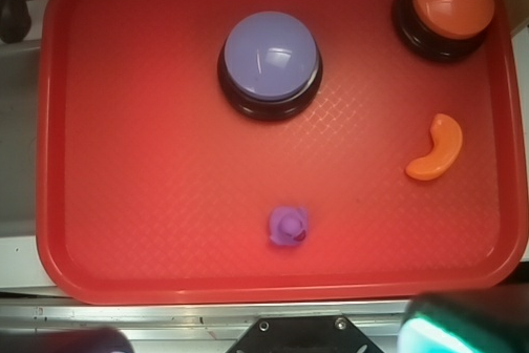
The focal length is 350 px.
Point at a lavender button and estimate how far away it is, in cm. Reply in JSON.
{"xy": [271, 56], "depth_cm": 25.9}
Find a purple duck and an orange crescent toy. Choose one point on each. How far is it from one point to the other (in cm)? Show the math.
Purple duck: pixel (289, 227), depth: about 27.0 cm
Orange crescent toy: pixel (437, 149), depth: about 28.1 cm
Offset in the image plane: about 13.8 cm
Depth offset = 28.1 - 27.0 = 1.1 cm
Total distance = sqrt(offset in the image plane^2 + depth offset^2) = sqrt(13.8^2 + 1.1^2) = 13.8 cm
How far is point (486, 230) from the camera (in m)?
0.29
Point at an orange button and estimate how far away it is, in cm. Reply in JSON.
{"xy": [453, 2], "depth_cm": 26.3}
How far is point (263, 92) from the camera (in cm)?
26.3
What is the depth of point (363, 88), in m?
0.29
